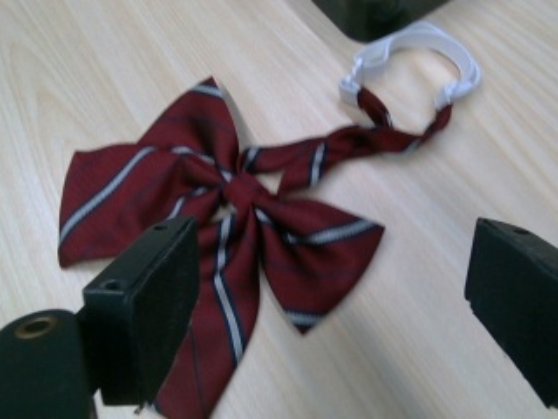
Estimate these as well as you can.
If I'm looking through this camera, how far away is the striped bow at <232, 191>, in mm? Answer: 173 mm
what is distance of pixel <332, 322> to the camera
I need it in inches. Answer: 6 in
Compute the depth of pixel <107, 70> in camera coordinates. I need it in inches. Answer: 9 in
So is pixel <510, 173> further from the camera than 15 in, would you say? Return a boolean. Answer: false
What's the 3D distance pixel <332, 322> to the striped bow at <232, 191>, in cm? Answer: 7 cm
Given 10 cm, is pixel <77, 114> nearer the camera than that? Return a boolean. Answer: false
